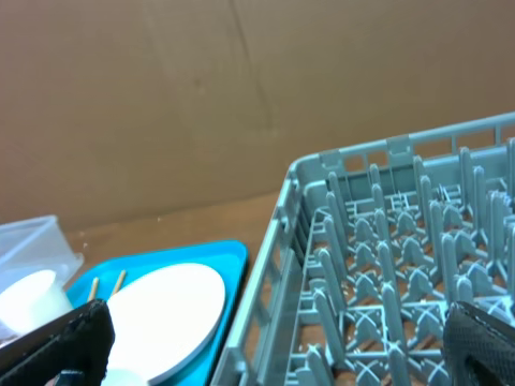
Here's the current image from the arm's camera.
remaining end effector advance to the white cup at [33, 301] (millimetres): 247
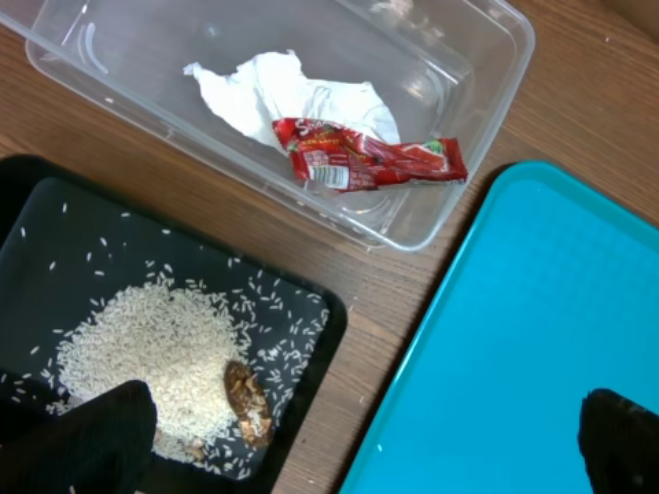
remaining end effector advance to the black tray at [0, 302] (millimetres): 205
